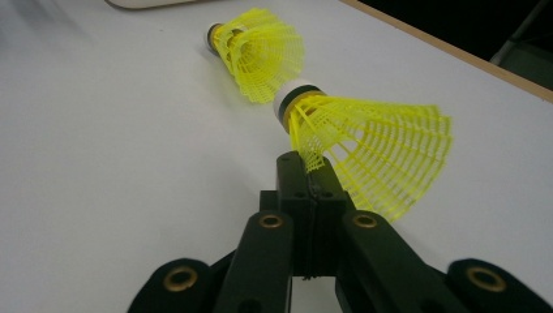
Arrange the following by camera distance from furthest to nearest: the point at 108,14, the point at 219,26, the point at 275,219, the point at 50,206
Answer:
1. the point at 108,14
2. the point at 219,26
3. the point at 50,206
4. the point at 275,219

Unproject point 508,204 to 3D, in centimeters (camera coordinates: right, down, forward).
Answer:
(17.1, 3.5, 20.7)

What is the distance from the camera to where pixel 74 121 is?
0.196 meters

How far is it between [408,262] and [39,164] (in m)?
0.203

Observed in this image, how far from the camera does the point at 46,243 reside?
5.50 inches

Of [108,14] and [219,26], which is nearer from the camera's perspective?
[219,26]

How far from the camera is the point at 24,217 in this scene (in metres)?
0.147

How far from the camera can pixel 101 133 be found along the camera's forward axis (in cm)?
19.2

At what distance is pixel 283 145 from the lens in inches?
8.35

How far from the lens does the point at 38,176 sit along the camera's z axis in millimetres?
164

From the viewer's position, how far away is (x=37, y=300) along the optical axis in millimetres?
124

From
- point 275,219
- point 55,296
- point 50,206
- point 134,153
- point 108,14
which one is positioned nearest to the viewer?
point 275,219

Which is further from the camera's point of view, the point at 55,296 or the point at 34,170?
the point at 34,170

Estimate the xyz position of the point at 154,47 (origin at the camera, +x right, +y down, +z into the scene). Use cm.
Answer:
(-11.9, -10.7, 27.7)

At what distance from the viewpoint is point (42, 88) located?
21.5 cm

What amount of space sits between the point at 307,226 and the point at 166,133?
15.5cm

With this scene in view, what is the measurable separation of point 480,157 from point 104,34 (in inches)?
14.44

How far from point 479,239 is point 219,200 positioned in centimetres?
16.8

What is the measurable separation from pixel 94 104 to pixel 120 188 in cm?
8.5

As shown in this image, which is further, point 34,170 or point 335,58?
point 335,58

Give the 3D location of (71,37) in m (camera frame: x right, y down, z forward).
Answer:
(-0.195, -0.114, 0.268)

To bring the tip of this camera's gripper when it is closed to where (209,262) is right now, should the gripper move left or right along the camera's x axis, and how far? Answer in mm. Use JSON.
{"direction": "left", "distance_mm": 43}

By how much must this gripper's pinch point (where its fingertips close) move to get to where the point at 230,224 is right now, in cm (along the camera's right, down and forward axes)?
(-3.5, 3.3, 5.0)

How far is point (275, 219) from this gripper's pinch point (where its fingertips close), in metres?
0.041

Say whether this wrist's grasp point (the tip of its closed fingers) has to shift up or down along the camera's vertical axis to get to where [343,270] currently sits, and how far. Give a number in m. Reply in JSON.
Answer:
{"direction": "down", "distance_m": 0.023}

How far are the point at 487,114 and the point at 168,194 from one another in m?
0.310

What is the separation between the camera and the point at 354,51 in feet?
1.105
